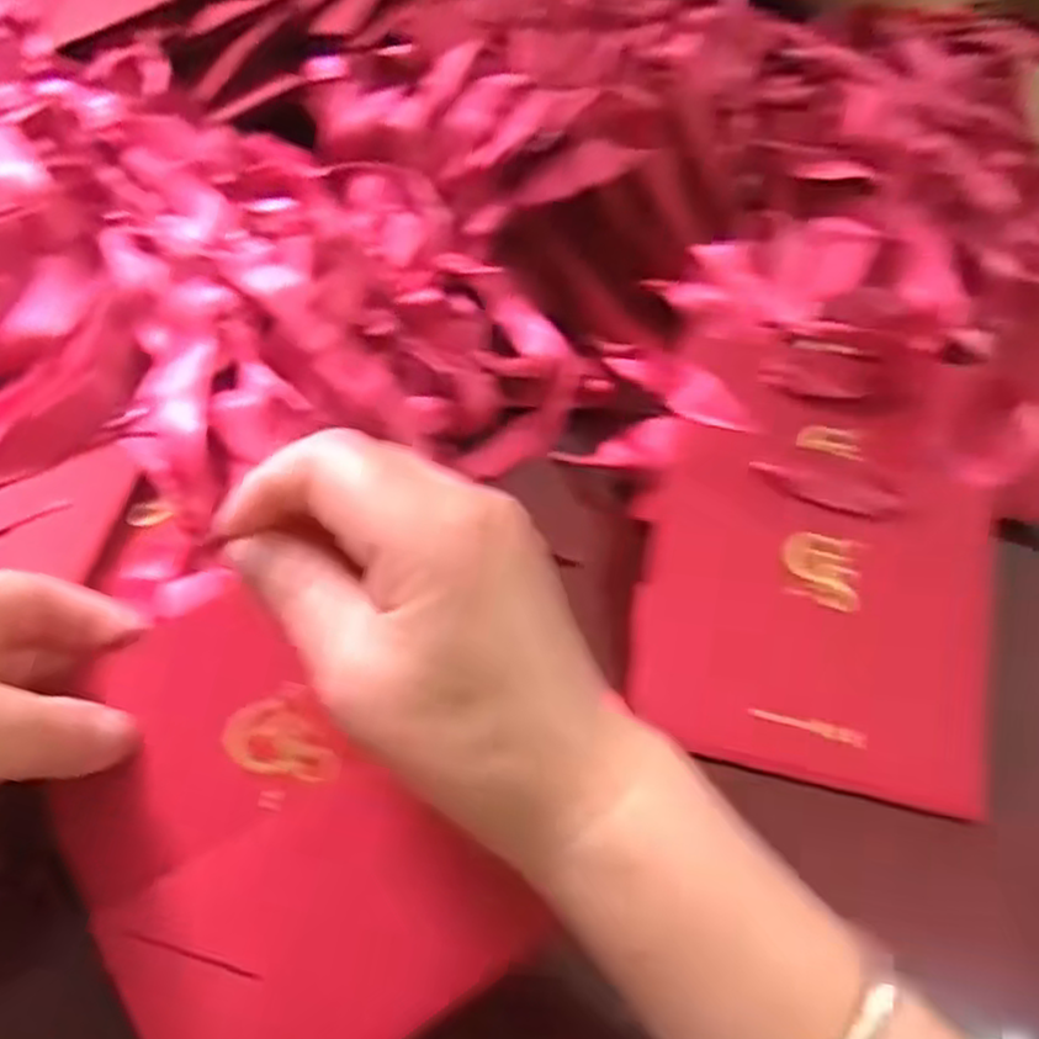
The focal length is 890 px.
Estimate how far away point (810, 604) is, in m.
0.375
